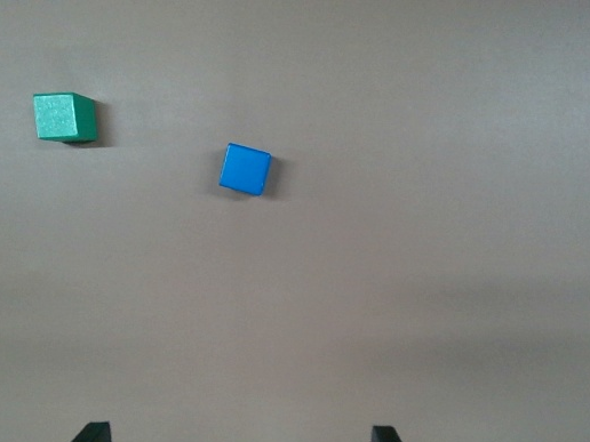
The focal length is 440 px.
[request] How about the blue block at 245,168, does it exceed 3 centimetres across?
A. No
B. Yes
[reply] B. Yes
